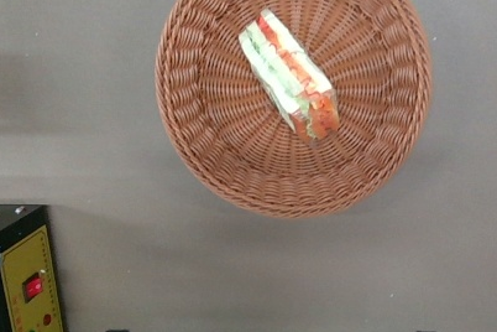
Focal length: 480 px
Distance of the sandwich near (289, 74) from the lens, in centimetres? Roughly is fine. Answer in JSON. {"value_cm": 46}
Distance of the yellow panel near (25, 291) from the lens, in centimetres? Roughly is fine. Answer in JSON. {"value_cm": 55}
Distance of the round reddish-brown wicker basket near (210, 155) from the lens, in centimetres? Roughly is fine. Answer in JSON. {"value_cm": 55}
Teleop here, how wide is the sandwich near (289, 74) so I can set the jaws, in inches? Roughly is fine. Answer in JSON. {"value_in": 2}
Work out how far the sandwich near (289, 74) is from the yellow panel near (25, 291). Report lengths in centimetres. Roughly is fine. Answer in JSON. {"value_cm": 40}
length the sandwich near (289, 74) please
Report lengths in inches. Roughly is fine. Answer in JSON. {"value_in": 6}
